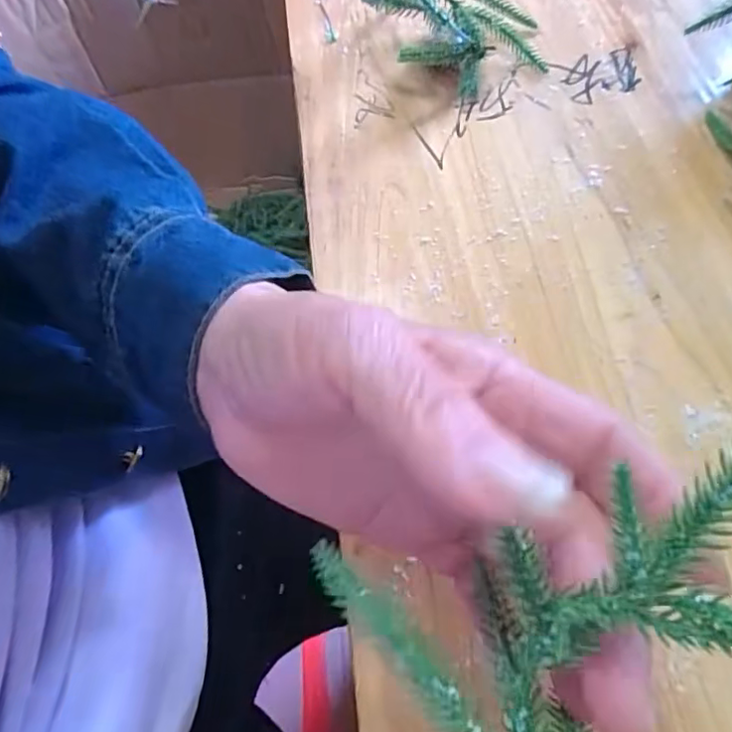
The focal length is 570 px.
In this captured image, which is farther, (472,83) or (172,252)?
(472,83)

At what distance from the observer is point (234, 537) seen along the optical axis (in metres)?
0.397

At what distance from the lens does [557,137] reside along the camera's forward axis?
326 millimetres

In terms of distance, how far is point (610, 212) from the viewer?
305mm

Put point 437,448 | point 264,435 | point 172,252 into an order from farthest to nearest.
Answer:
point 172,252 > point 264,435 > point 437,448

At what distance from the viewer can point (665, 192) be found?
30.6 cm

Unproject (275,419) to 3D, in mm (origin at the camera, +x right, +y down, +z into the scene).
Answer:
(-24, 14, 162)

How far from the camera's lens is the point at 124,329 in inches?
8.00

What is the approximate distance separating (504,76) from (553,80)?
0.033 meters

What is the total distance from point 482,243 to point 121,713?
0.284m

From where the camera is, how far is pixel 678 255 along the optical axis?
288 millimetres

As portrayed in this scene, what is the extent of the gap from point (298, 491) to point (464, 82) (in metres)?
0.284

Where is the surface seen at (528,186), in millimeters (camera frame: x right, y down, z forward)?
(96, -106, 315)

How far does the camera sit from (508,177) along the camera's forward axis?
0.318 metres

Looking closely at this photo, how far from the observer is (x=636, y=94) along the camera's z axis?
33.9 centimetres

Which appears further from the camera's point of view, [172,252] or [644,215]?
[644,215]

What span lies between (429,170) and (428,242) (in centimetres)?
5.1

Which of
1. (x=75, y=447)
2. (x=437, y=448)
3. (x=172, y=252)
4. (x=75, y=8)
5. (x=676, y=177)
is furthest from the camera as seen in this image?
(x=75, y=8)

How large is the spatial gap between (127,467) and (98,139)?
0.533 feet

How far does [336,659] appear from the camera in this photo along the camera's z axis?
0.886 m

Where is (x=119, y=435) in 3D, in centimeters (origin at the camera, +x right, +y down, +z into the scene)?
(-12.3, 3.3, 30.3)

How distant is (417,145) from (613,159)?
118 mm

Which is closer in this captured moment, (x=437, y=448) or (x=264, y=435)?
(x=437, y=448)
